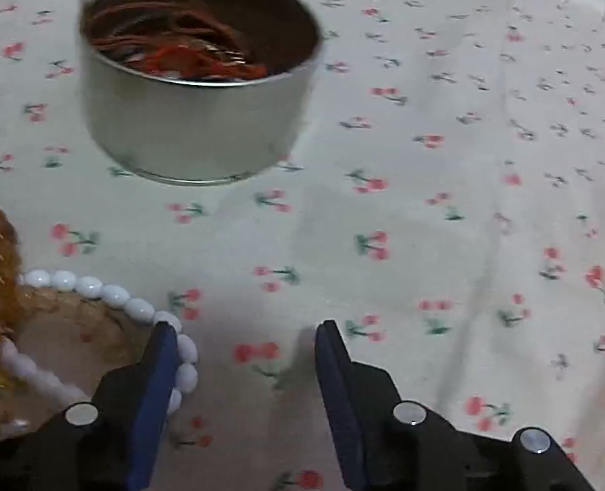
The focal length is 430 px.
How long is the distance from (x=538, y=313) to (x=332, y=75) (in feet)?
0.496

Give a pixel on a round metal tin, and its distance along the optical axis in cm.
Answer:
(197, 112), 13.0 cm

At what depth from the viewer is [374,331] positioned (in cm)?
13.7

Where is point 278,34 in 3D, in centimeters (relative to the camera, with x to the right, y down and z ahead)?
(-0.9, -9.6, 17.7)

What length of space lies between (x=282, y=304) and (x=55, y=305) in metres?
0.075

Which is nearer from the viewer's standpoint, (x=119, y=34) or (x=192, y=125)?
(x=192, y=125)

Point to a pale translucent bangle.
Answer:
[66,303]

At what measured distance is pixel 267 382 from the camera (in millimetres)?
126

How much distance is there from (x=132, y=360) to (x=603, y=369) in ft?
0.597

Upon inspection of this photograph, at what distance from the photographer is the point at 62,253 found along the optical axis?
13.2 cm

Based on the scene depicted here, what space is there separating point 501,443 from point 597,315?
0.119 metres

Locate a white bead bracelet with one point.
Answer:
(101, 289)

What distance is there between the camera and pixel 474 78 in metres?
0.221

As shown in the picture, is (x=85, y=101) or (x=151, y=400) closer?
(x=151, y=400)

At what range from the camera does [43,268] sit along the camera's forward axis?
128mm

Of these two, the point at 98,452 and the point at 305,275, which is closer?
the point at 98,452

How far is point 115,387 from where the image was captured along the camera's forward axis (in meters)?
0.080

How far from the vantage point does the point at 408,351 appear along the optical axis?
0.442 ft

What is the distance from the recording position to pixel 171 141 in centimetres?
14.0

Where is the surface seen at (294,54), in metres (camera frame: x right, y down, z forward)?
(-0.002, -0.082, 0.170)
